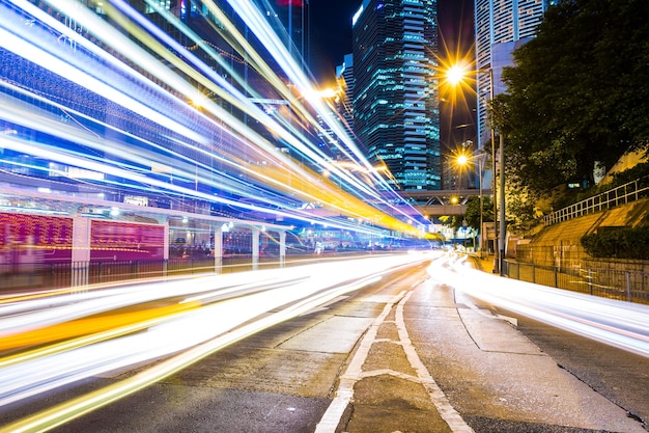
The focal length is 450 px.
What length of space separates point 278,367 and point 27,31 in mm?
44595

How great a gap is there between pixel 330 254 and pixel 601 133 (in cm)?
3818

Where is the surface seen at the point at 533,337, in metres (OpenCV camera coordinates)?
(4.29, 2.49, 9.19)

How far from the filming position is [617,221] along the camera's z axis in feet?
73.5

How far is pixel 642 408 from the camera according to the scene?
493 centimetres

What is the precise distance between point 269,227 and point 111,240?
14.3m

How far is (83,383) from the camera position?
5699 millimetres

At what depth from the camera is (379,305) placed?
14.0 m

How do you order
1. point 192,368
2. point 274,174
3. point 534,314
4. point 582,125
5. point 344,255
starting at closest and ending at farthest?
point 192,368, point 534,314, point 582,125, point 344,255, point 274,174

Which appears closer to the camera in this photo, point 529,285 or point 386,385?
point 386,385

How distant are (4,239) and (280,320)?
11.0 m

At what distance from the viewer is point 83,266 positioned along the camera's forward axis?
17.0m

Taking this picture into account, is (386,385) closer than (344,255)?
Yes

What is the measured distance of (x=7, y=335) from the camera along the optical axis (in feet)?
27.3

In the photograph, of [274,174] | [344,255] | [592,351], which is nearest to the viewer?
[592,351]

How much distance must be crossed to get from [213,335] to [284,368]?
2.82m

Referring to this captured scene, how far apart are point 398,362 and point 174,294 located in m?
10.6

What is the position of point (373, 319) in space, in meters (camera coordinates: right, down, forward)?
(1.23, 2.57, 11.22)

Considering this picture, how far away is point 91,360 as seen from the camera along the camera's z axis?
673 cm

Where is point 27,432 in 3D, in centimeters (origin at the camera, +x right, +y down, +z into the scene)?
(-274, 199, 413)

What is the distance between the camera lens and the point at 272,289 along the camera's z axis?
18.5 metres

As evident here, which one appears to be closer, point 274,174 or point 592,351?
point 592,351

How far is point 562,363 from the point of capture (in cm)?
701
